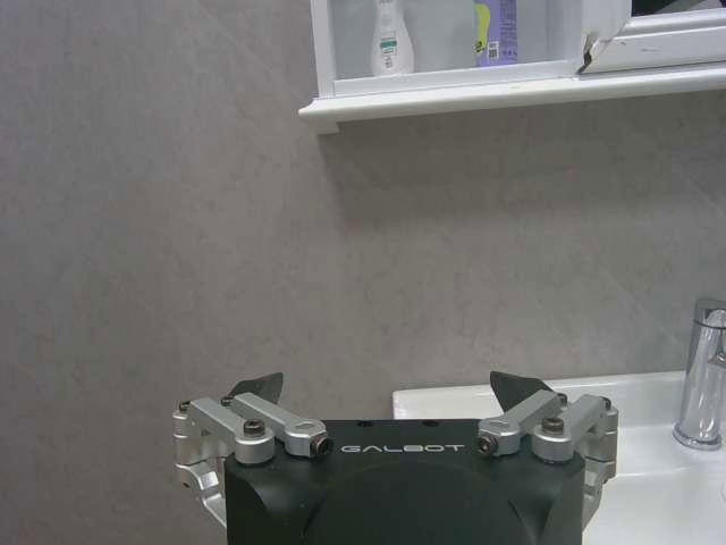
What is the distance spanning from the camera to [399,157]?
630mm

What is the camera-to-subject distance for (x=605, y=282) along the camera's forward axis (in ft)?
2.157

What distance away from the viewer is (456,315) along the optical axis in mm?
679

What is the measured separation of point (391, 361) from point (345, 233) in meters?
0.210

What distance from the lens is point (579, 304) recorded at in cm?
66.6

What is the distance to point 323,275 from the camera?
67.2 centimetres

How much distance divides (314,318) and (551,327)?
0.360 metres

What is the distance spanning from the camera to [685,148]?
612mm

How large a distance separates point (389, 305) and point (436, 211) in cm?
15.6

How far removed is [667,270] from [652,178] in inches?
5.39

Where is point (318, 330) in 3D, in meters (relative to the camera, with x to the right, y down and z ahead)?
(-0.071, 0.081, 0.683)

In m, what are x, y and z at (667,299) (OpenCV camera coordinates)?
(0.447, 0.032, 0.655)

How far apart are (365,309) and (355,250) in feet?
0.299

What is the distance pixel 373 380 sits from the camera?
697mm

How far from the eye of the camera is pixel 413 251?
0.663 metres

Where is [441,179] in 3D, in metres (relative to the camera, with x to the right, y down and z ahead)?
(0.109, -0.139, 0.637)

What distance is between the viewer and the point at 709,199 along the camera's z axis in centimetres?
62.6

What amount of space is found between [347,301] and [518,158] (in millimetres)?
320
